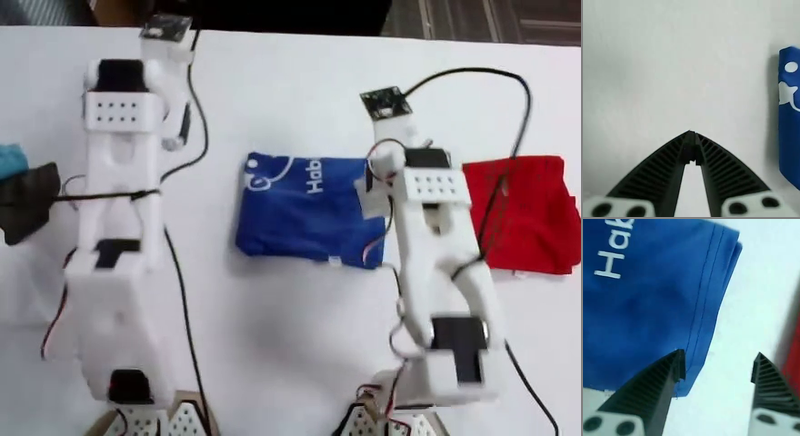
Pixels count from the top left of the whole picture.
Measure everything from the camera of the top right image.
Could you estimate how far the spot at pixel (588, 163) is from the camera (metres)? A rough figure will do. 0.25 m
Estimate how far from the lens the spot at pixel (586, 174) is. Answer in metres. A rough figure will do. 0.25 m
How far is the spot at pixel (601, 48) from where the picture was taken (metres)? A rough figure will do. 0.22 m
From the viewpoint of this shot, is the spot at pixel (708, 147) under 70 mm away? No
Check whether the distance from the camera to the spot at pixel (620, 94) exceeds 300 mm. No
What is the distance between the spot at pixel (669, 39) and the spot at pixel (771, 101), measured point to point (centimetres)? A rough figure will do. 13 cm
